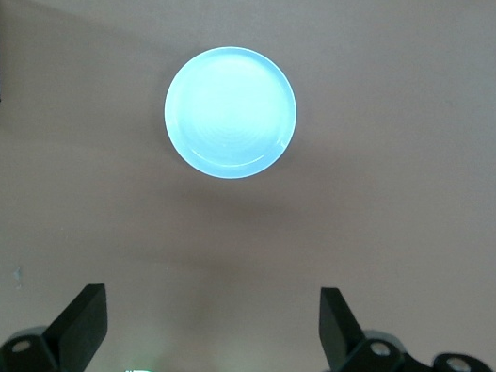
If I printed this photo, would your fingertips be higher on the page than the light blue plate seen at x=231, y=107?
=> No.
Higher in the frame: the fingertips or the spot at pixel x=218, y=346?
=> The fingertips.
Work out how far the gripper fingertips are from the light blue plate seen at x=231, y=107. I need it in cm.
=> About 38.6 cm.
